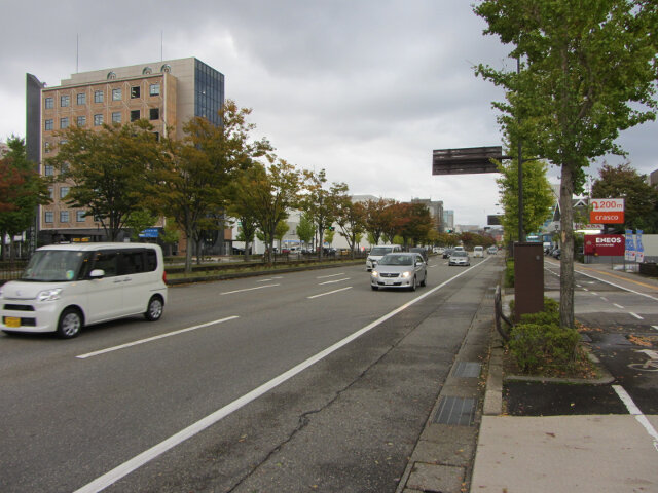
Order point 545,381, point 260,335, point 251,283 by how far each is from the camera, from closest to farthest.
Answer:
point 545,381, point 260,335, point 251,283

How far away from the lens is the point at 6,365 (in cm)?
659

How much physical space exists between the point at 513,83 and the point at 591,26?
1.20m

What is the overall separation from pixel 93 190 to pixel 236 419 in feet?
86.2

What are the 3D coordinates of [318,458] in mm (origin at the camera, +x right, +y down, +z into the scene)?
(-87, 1715, 3662)

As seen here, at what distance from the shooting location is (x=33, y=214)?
32.4m

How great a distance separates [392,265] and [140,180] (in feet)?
45.6

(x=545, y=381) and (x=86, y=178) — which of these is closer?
(x=545, y=381)

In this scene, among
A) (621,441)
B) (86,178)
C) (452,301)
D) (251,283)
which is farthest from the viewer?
(86,178)

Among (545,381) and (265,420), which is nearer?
(265,420)

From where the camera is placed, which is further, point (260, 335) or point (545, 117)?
point (260, 335)

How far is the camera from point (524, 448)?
12.2 feet

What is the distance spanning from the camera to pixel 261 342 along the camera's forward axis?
8125 millimetres

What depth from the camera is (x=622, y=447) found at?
3.67m

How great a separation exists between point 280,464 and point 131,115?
6821 cm

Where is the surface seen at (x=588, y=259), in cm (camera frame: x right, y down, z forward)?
(2712, 134, 4738)

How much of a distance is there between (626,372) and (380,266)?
1264 cm

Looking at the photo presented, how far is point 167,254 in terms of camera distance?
208 feet

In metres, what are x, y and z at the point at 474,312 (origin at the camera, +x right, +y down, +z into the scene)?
(3.99, 1.82, 12.43)

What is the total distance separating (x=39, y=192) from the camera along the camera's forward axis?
29625 millimetres

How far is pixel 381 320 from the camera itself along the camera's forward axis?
35.1ft

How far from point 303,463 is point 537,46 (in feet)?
21.7

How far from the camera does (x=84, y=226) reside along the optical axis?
62.8 m
